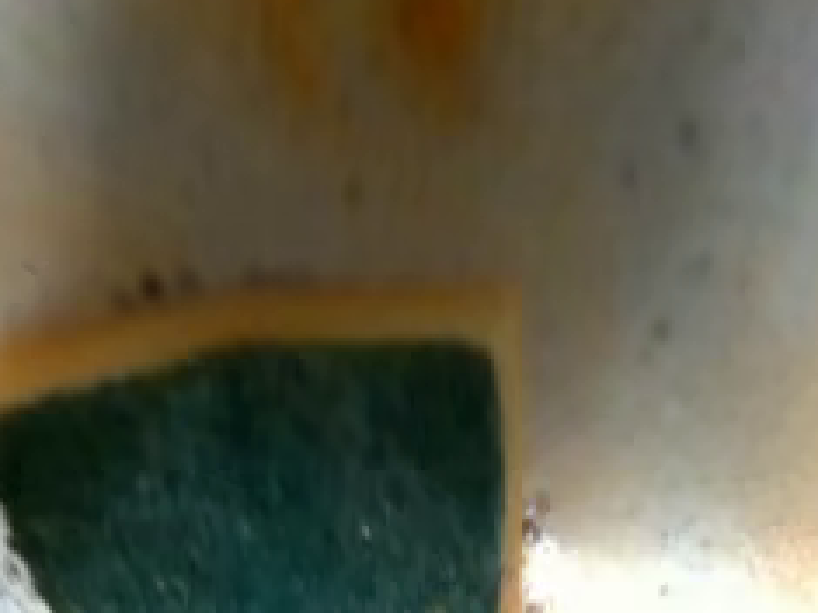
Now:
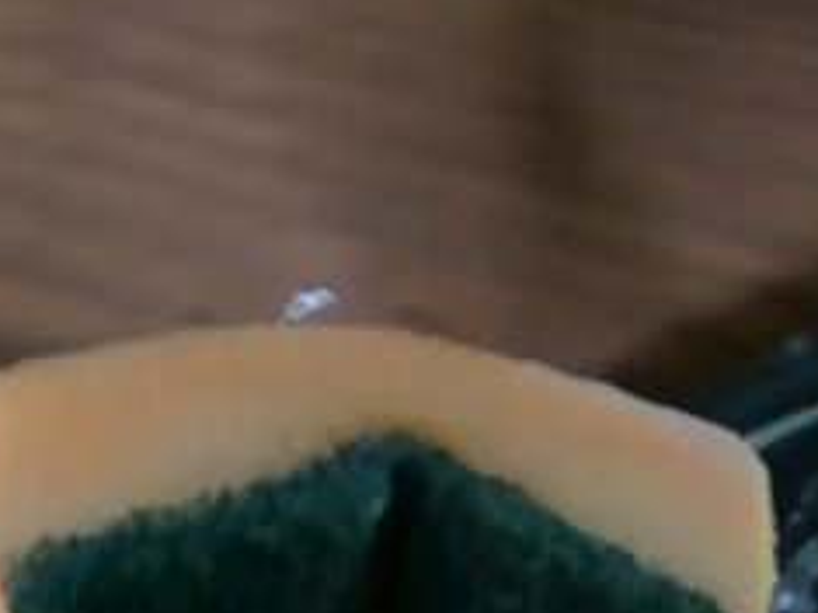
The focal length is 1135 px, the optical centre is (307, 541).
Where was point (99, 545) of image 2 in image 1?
moved
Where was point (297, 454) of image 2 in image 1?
moved
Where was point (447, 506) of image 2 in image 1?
moved
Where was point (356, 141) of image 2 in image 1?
out of view
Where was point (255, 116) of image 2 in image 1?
out of view
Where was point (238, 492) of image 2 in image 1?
moved
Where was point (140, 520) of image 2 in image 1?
moved
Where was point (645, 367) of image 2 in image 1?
out of view
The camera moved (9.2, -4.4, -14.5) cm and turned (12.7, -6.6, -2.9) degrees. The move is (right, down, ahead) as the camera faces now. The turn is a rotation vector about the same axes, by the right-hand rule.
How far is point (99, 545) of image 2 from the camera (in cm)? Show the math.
Match in image 1: it moved, so can't triangulate
Estimated depth ≈ 8.1 cm
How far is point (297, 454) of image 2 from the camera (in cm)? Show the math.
Match in image 1: it moved, so can't triangulate
Estimated depth ≈ 8.5 cm
